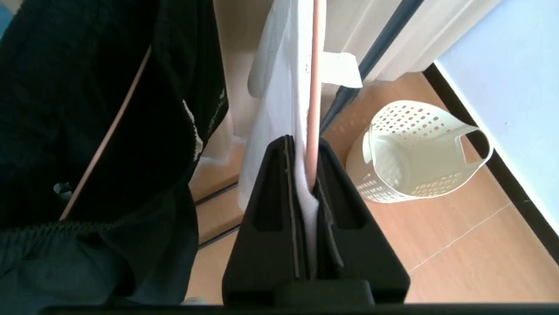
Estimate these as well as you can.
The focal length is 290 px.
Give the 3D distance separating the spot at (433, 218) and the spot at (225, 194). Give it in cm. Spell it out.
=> Ninety-three centimetres.
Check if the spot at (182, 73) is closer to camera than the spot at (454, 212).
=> Yep.
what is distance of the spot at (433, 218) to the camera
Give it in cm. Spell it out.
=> One hundred twenty-seven centimetres.
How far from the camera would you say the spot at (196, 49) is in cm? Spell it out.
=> Thirty centimetres.
